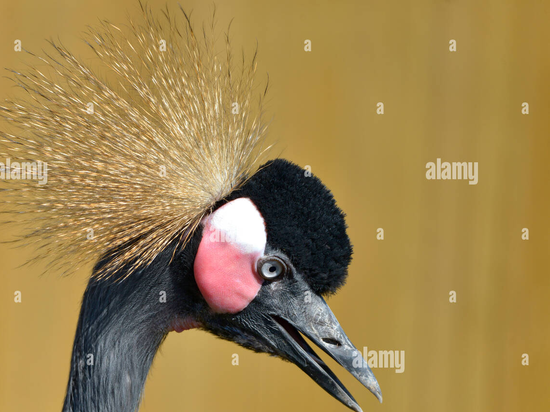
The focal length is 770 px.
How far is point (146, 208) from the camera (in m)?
0.358
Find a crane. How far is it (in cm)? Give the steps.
Location: (166, 219)
Edge pixels: (87, 31), (357, 411)
Size in the image = √((357 − 87)² + (411 − 31)²) = 466 px
Actual size ≈ 22.0 cm
Distance = focal length × actual size / size in the image = 770 × 22.0 / 466 = 36.4 cm
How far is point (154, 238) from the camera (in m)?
0.360
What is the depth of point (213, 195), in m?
0.369
